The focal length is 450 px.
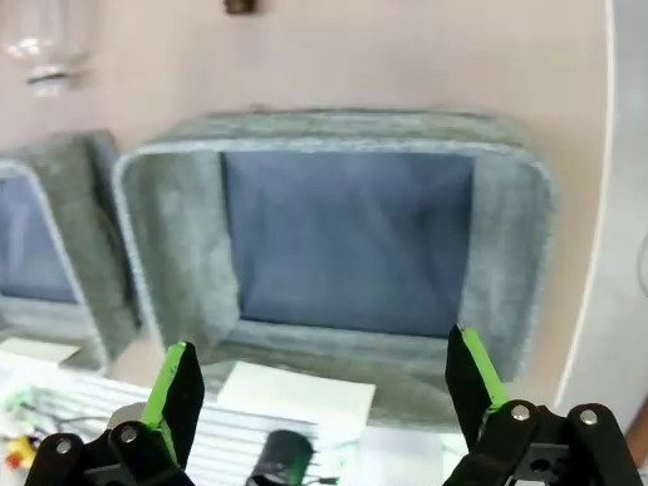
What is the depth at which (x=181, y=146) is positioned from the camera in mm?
267

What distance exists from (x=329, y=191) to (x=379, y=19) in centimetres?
14.3

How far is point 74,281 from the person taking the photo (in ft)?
1.13

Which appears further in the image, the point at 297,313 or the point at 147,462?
the point at 297,313

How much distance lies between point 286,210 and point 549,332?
259mm

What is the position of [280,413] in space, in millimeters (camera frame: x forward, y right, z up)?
(354, -35, -139)

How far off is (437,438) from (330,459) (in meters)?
0.17

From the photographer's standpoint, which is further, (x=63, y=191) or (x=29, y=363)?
(x=29, y=363)

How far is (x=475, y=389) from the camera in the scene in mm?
116

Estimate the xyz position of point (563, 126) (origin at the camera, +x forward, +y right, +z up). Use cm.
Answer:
(31.8, 18.8, 9.1)

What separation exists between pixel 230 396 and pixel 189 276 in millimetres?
109

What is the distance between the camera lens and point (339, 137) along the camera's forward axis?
261 mm

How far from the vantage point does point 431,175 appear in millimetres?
344

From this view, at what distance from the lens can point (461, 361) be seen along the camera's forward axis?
12.9 cm

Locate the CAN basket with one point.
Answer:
(332,128)

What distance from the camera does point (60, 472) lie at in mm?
78

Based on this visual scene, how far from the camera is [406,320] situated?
0.39 m

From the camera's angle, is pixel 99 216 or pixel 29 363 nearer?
pixel 99 216
